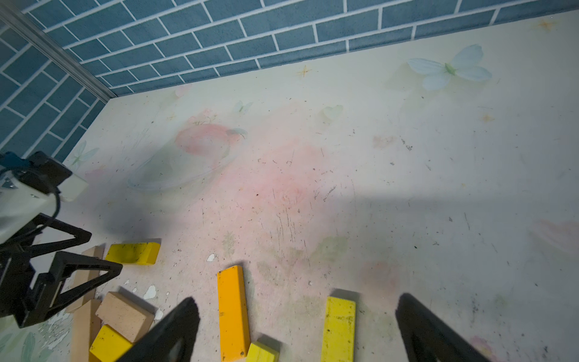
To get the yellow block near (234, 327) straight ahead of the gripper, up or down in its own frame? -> down
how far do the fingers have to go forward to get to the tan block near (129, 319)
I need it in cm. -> 10.3 cm
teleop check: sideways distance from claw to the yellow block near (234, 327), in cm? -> 6.5 cm left
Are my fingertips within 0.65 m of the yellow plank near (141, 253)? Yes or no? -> yes
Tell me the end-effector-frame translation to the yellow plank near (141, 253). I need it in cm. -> 23.4 cm left; 13.8 cm down; 17.4 cm forward
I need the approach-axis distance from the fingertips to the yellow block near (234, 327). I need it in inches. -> 2.9 in
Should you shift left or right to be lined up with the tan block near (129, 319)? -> left
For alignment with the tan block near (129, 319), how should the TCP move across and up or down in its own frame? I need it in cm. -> 21.7 cm left; 18.0 cm down
